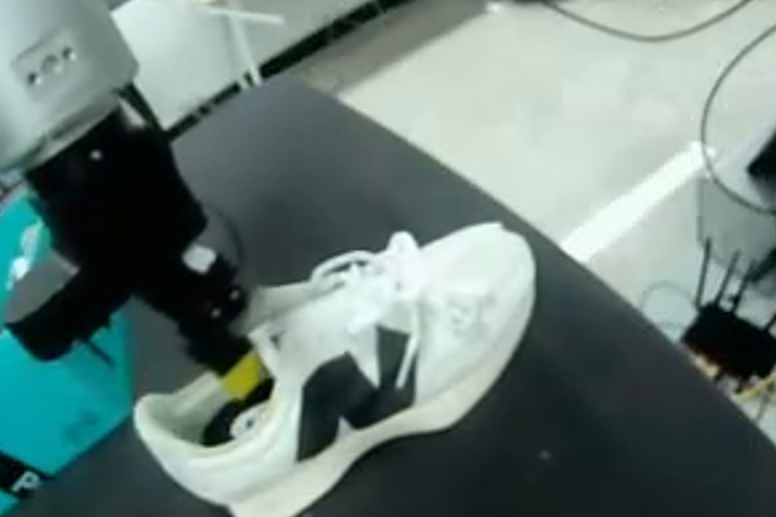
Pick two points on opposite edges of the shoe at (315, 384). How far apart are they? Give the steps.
Real size ~ 27.9 cm
Edge pixels: (168, 473), (531, 255)
Apparent size = sqrt((531 - 168)**2 + (473 - 255)**2) = 423 px
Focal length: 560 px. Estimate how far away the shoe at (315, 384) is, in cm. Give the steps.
Depth = focal length * real size / apparent size = 560 * 27.9 / 423 = 36.9 cm
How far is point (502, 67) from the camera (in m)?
2.176
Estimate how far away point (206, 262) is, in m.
0.270
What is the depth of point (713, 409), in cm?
28.9
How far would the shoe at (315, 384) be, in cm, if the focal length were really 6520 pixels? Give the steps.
Depth = focal length * real size / apparent size = 6520 * 27.9 / 423 = 430.0 cm
